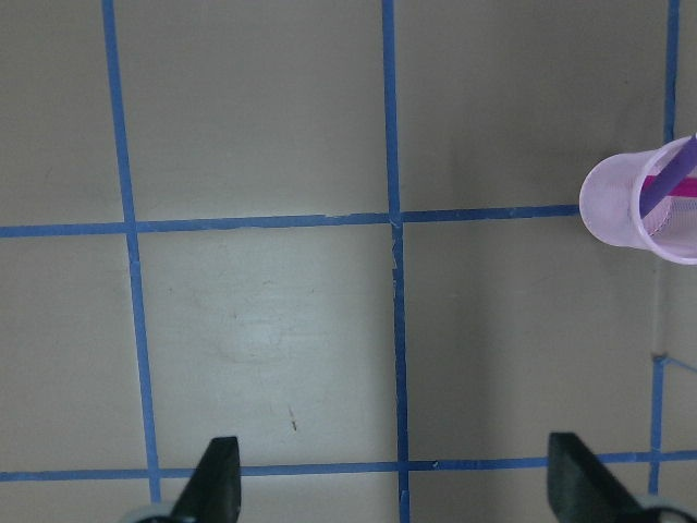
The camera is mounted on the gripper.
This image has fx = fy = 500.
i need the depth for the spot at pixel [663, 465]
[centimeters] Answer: 48.3 cm from the camera.
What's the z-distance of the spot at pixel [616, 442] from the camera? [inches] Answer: Its depth is about 18.9 in.
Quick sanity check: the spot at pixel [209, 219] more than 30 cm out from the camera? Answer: yes
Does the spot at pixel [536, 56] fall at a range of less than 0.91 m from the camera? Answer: yes
